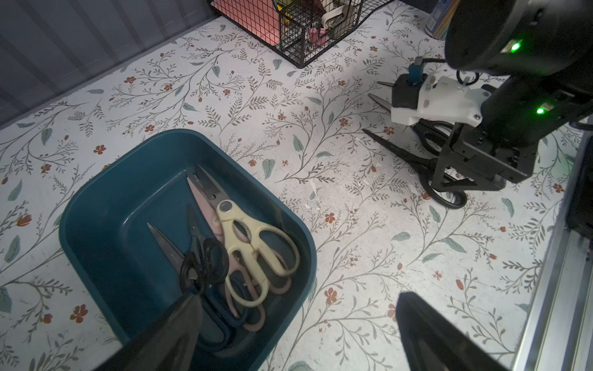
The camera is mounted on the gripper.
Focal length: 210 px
Which has the lower depth value, the storage box at column 106, row 192 or pixel column 534, row 87?
pixel column 534, row 87

Find how much deeper pixel column 338, row 60 is than pixel column 316, row 310 in this image. I need it in inches.
7.6

Judging from the image, how far is pixel column 220, row 211 from the storage box at column 106, row 192? I need it in inches.
4.9

How far off is pixel column 90, row 151 from pixel column 316, row 310? I need it in inches.
15.3

